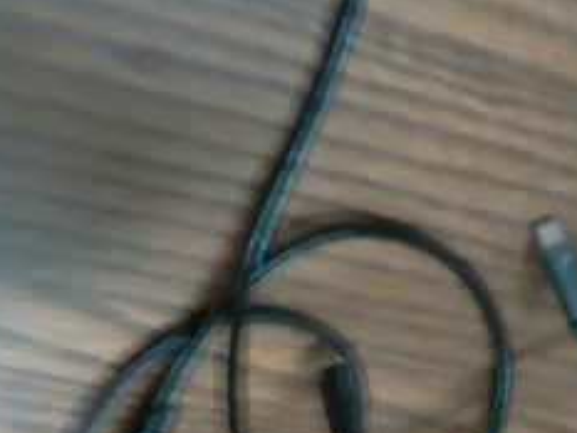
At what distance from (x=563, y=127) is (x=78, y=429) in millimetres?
152

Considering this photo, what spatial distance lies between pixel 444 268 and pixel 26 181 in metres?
0.119

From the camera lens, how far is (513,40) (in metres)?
0.204

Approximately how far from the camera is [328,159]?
198 millimetres

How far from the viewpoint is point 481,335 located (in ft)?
0.815

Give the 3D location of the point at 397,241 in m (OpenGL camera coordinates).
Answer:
(0.029, -0.006, -0.219)

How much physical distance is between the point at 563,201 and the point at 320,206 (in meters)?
0.079

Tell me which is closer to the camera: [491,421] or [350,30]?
[350,30]

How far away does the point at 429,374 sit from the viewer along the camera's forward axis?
0.812ft

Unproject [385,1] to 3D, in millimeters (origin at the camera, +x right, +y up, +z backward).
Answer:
(22, 50, -185)

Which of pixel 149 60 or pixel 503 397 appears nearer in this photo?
pixel 149 60

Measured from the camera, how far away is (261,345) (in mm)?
216

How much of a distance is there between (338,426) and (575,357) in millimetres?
89

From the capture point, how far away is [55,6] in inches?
6.18

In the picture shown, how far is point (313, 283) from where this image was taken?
21.4 cm

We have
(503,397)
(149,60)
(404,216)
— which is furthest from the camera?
(503,397)

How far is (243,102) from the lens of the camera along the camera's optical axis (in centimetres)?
18.2

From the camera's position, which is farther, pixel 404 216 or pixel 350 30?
pixel 404 216

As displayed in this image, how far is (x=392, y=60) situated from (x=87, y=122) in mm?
74

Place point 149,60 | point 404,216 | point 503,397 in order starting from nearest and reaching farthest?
point 149,60 < point 404,216 < point 503,397

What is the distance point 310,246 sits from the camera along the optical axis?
0.671 feet

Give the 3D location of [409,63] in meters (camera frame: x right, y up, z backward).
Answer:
(0.029, 0.037, -0.195)

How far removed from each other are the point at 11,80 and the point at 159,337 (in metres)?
0.076
